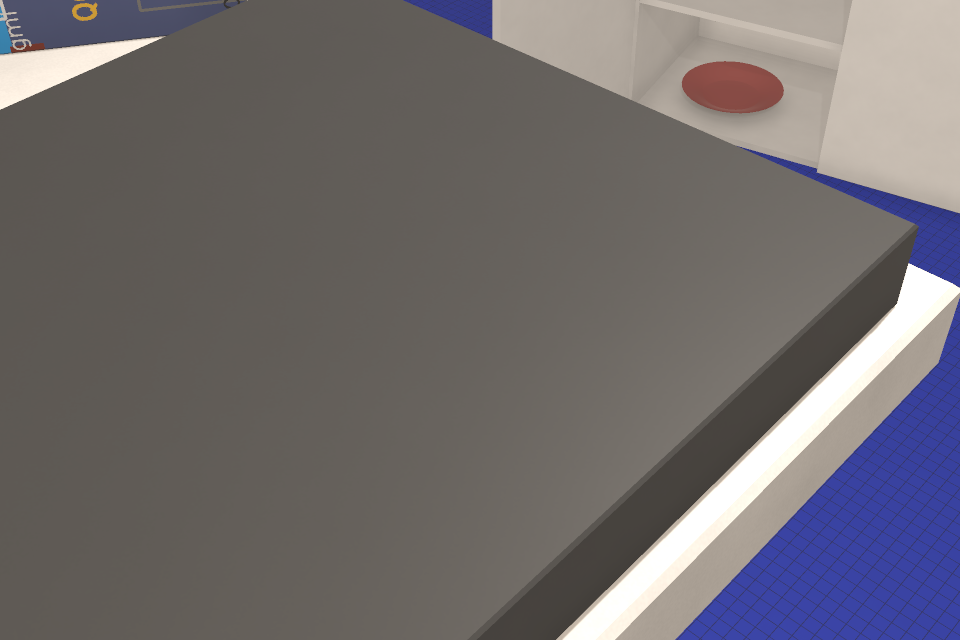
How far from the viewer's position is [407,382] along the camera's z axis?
0.251 metres

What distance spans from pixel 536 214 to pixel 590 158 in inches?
1.11

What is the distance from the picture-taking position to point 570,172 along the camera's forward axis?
0.308 m

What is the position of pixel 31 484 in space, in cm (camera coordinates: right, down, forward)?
(-8.5, 3.1, 23.1)

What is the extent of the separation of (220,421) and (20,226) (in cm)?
8.8

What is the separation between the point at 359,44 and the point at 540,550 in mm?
192

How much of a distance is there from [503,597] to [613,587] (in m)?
0.040

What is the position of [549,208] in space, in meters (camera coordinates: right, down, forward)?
(0.017, -0.027, 0.296)

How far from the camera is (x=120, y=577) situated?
215mm

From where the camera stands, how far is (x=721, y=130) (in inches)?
79.44

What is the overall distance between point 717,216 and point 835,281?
34 mm

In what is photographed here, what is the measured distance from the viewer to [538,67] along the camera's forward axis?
34.7cm

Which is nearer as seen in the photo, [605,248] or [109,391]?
[109,391]

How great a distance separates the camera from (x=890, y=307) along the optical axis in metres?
0.304

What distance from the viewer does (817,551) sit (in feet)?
4.523

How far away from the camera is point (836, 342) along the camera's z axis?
0.283 meters

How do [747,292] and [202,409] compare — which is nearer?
[202,409]

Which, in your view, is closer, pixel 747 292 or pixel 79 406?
pixel 79 406

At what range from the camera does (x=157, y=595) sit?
212mm

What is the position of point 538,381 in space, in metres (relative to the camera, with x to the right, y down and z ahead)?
(0.012, 0.013, 0.251)

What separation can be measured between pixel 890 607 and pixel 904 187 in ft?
2.579
